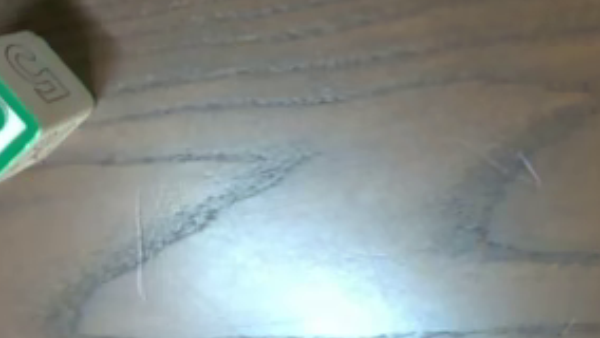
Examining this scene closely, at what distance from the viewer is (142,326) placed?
23.3 cm

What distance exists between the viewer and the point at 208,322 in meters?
0.228

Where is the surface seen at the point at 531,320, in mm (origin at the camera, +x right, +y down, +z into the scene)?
(71, 46, 205)

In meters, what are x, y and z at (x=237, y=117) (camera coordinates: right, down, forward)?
(-0.018, -0.015, 0.204)

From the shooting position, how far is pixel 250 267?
0.219m

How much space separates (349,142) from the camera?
0.656ft

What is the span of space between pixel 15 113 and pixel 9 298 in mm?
84

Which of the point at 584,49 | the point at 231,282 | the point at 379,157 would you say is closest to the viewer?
the point at 584,49

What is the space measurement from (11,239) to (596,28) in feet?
0.628

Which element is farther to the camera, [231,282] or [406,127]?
[231,282]

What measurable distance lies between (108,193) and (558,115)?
138 mm

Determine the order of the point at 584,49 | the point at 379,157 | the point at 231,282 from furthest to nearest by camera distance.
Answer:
the point at 231,282
the point at 379,157
the point at 584,49

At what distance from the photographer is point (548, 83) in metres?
0.183

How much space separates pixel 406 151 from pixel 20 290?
0.138 metres

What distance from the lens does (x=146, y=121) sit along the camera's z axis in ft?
0.691

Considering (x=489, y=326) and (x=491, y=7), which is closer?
(x=491, y=7)

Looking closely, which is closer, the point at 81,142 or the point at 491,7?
the point at 491,7

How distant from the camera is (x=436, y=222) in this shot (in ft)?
0.663

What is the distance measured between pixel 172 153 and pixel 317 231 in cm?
5.0

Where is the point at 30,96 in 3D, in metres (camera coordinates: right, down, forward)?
(-0.071, -0.019, 0.188)

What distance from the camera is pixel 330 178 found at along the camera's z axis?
0.671 ft

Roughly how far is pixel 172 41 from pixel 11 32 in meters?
0.049

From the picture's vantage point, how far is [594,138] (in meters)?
0.185
